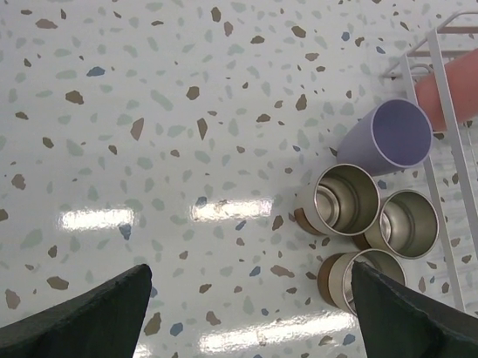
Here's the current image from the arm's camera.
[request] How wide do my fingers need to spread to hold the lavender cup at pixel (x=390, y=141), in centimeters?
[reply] about 7.3 centimeters
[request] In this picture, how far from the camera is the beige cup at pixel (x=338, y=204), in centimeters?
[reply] about 44.3 centimeters
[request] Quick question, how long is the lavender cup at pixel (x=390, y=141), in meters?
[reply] about 0.110 meters
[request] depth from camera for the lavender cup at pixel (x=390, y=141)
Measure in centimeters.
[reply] about 41.9 centimeters
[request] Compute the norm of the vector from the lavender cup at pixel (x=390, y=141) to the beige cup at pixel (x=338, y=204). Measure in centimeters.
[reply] about 10.1 centimeters
